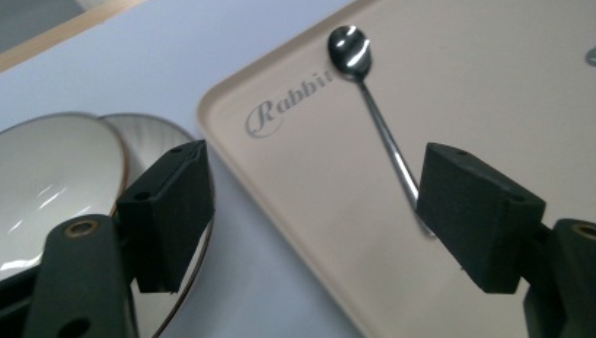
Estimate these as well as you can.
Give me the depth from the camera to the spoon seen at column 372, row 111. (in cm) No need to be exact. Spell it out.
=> Twenty-three centimetres.
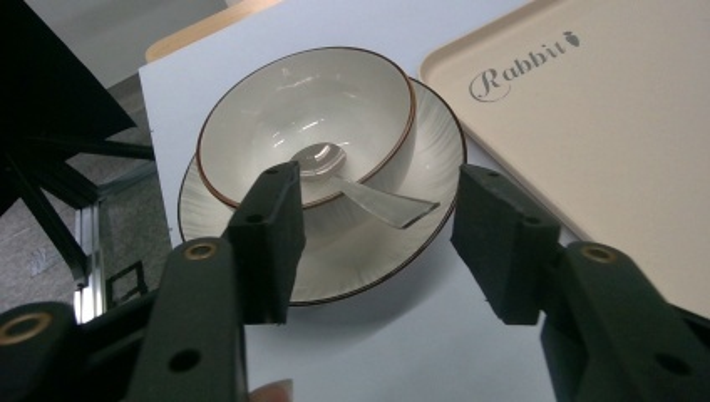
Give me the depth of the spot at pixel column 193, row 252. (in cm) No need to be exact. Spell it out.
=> Eight centimetres.
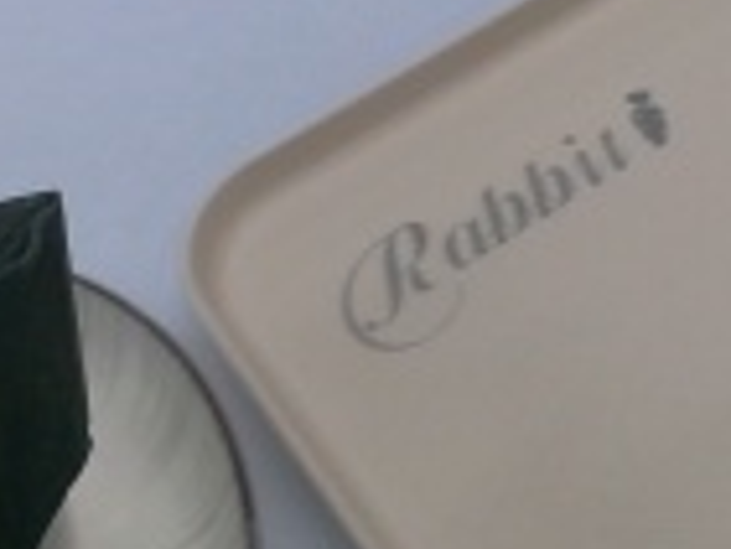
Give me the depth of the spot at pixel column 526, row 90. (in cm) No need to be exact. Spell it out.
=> Thirty-one centimetres.
